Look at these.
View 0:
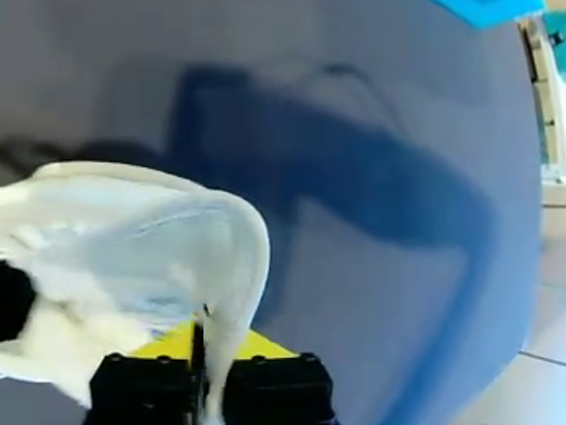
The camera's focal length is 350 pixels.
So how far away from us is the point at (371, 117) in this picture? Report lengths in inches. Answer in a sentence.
Looking through the camera, the point at (371, 117) is about 11.8 in away.
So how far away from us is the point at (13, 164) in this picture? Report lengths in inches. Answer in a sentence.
The scene depth at the point at (13, 164) is 6.1 in.
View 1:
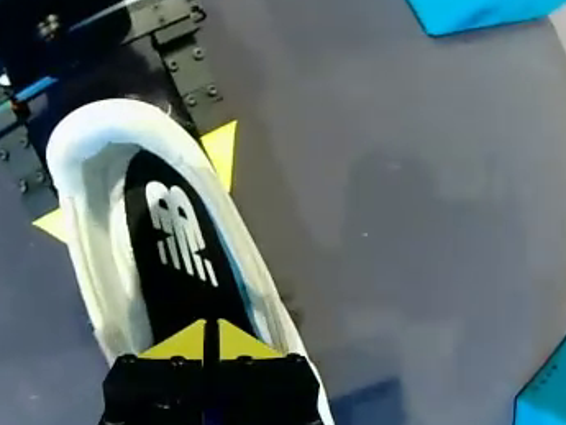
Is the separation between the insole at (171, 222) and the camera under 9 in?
yes
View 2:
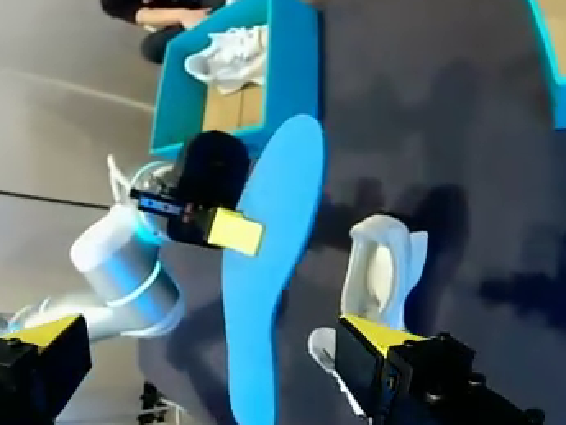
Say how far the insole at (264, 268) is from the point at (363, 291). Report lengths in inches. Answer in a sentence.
The Euclidean distance from the insole at (264, 268) to the point at (363, 291) measures 10.7 in.
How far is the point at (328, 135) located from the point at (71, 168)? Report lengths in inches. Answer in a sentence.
The Euclidean distance from the point at (328, 135) to the point at (71, 168) measures 56.5 in.
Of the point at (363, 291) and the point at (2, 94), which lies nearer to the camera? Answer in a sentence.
Depth-wise, of the point at (363, 291) and the point at (2, 94), the nearer is the point at (363, 291).
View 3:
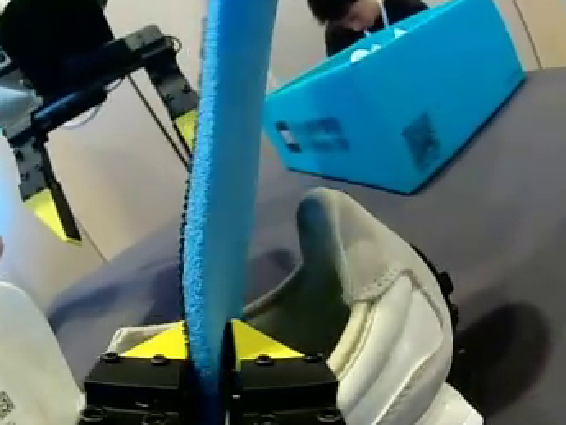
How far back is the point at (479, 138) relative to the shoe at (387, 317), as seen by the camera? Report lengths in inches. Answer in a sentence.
The point at (479, 138) sits deeper in the scene than the shoe at (387, 317), by 9.3 in.
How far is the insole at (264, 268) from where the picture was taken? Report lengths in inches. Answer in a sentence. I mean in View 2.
The estimated depth of the insole at (264, 268) from the camera is 8.9 in.
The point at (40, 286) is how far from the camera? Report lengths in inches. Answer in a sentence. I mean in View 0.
The range from the camera to the point at (40, 286) is 5.8 in.
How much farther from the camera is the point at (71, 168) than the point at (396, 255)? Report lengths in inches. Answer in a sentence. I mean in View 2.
The depth of the point at (71, 168) minus the depth of the point at (396, 255) comes out to 42.0 in.
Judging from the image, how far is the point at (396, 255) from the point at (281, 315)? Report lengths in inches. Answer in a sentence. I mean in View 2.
Between the point at (396, 255) and the point at (281, 315), the distance is 11.4 in.
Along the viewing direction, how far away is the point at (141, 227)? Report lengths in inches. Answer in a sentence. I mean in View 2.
The depth of the point at (141, 227) is 17.1 in.
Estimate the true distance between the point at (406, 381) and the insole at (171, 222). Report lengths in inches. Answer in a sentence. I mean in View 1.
Between the point at (406, 381) and the insole at (171, 222), the distance is 9.1 in.
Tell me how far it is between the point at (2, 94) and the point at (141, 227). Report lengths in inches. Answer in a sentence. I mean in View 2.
The vector from the point at (2, 94) to the point at (141, 227) has a length of 59.3 in.
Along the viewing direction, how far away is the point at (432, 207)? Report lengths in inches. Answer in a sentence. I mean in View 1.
The camera sees the point at (432, 207) at a depth of 10.4 in.
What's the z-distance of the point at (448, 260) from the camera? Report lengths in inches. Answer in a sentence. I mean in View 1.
Along the camera's viewing axis, the point at (448, 260) is 10.5 in out.
